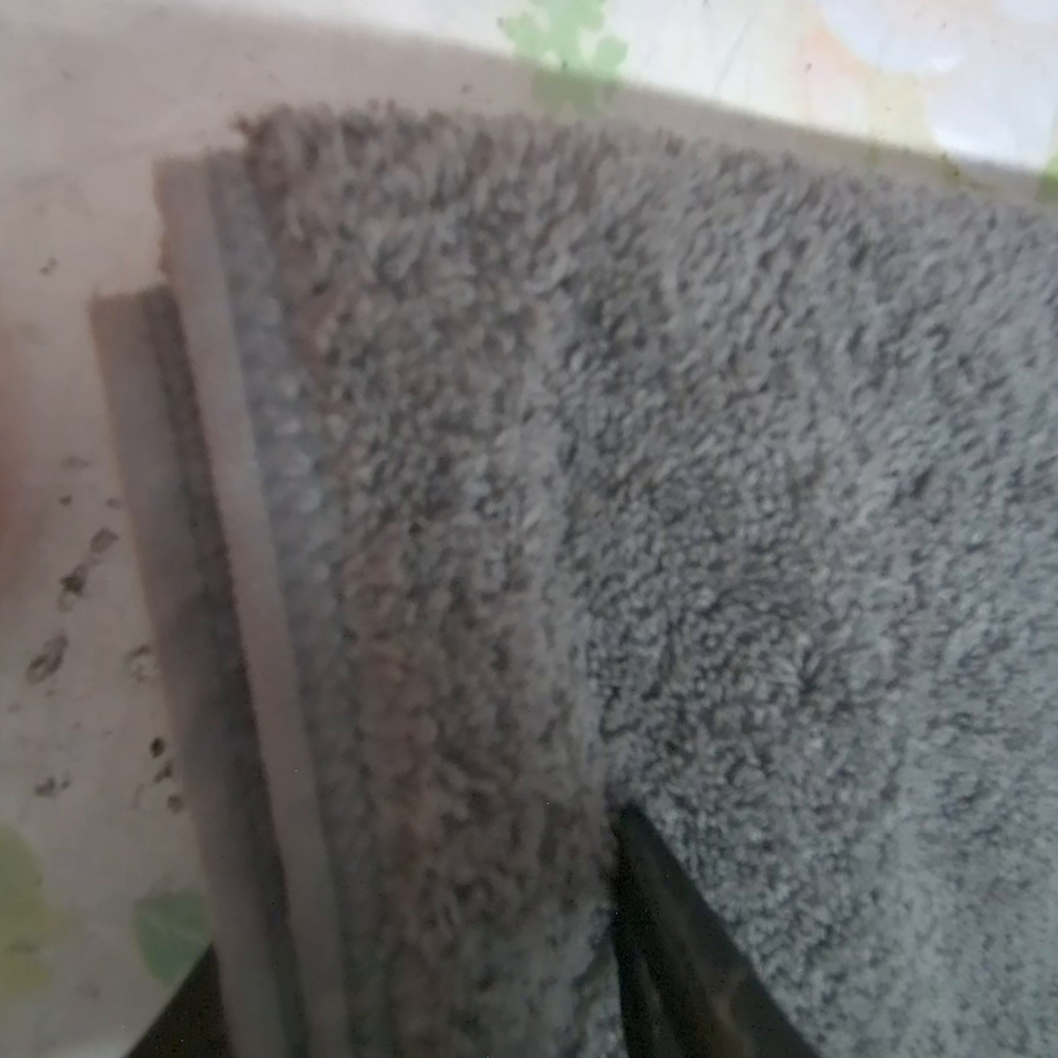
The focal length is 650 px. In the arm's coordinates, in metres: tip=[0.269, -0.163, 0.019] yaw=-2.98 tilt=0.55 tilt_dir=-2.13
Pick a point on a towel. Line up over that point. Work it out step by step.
Towel: at (859, 517)
Going straight down, the gripper lands at: (467, 863)
Gap right in the picture ≈ 0.054 m
Gap up in the picture ≈ 0.047 m
Picture right, in the arm's axes = (cos(yaw), sin(yaw)) = (cos(-2.98), sin(-2.98)) = (-0.987, -0.161)
Picture up, in the arm's axes = (-sin(yaw), cos(yaw)) = (0.161, -0.987)
Move = gap right × picture right + gap up × picture up = 0.054 × (-0.987, -0.161) + 0.047 × (0.161, -0.987) = (-0.046, -0.055) m
Target = tip + move = (0.269, -0.163) + (-0.046, -0.055) = (0.223, -0.218) m
Length of the move = √((-0.046)² + (-0.055)²) = 0.072 m
Lined up to begin with (within 0.02 m)? 0.072 ≥ 0.02, so no
